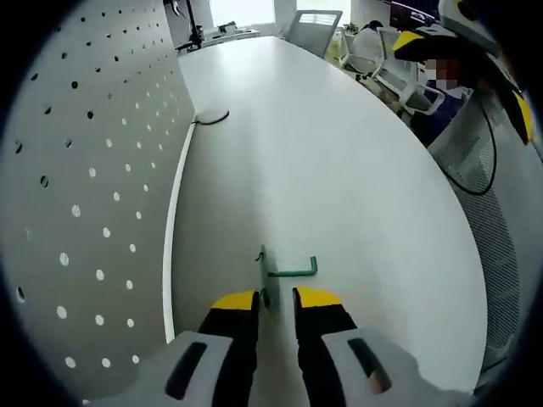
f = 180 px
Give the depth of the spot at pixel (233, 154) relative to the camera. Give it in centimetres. The spot at pixel (233, 154) sits about 19.9 centimetres away.
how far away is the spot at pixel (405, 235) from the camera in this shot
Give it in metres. Maybe 0.136 metres.
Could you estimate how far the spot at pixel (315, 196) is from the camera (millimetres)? 164 millimetres, roughly.
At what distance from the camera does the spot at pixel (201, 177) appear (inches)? Roughly 7.3 inches.
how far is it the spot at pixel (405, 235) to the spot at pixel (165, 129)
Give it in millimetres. Approximately 266 millimetres.
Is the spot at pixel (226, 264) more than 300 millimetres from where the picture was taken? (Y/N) N.
